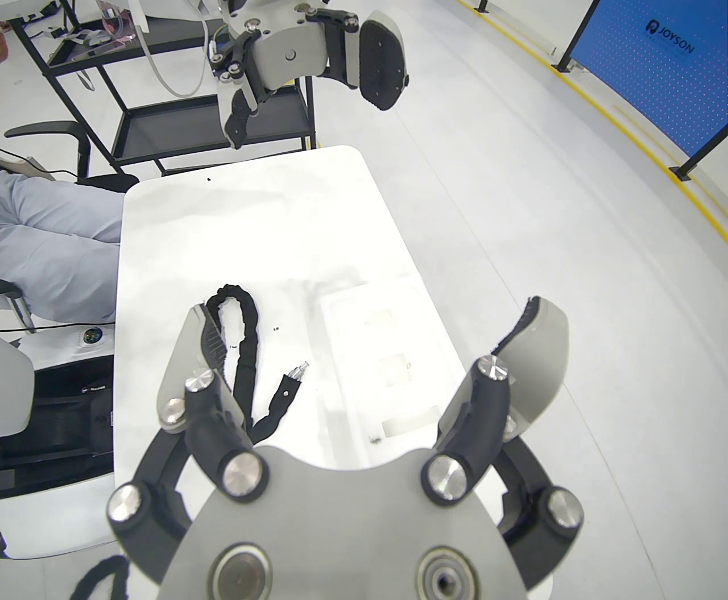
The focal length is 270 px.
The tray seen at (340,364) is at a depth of 44.9 cm.
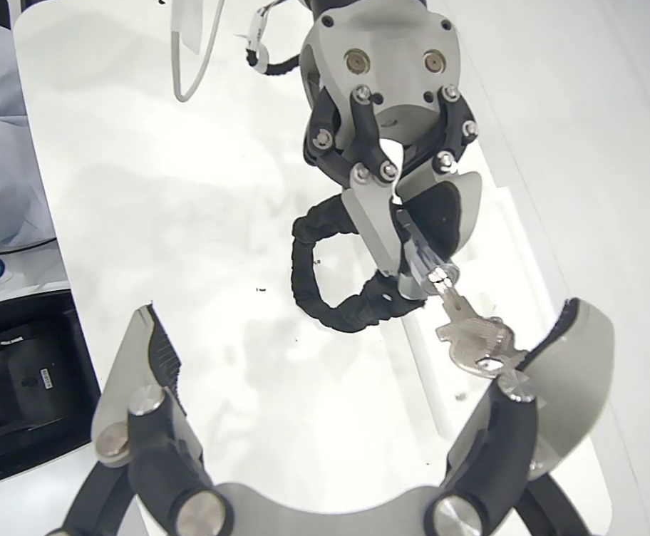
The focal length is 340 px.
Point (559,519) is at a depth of 6.8 cm.
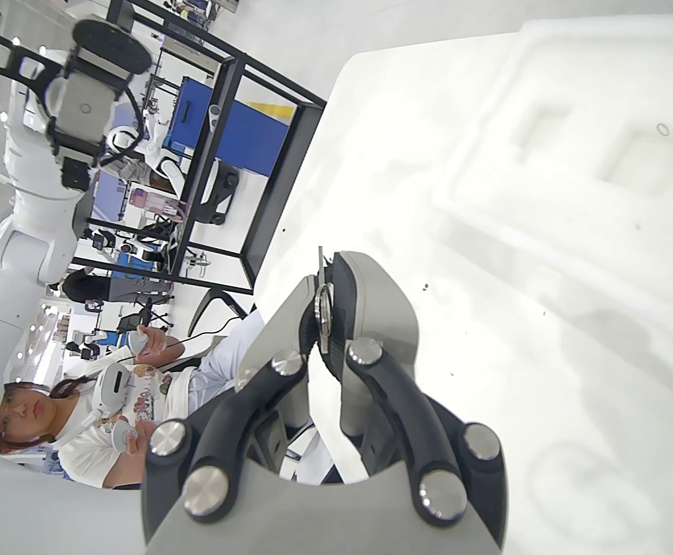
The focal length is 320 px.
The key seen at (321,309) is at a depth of 11.1 cm.
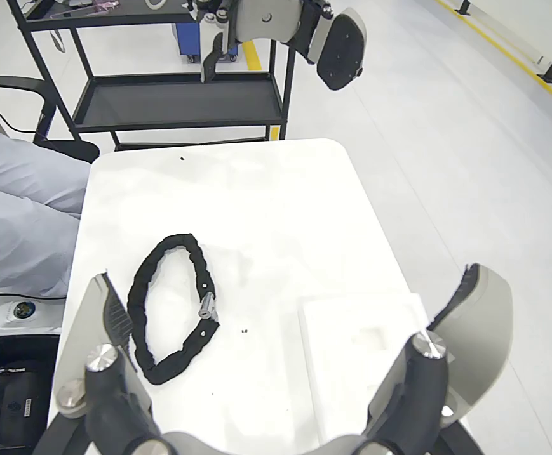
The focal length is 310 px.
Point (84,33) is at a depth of 229.0 cm.
